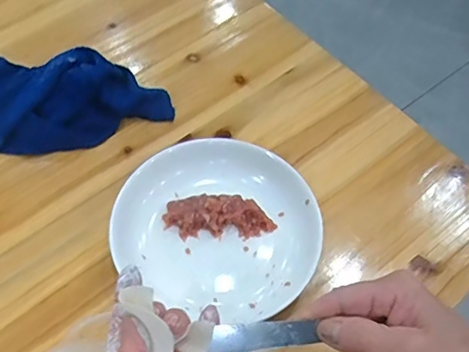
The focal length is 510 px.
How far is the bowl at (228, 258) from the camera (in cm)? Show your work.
Edges: (109, 230), (323, 230)
True size ≈ 18.8 cm
Size in the image = 323 − 109 = 214 px
Depth = focal length × true size ÷ size in the image = 510 × 18.8 ÷ 214 = 44.8 cm
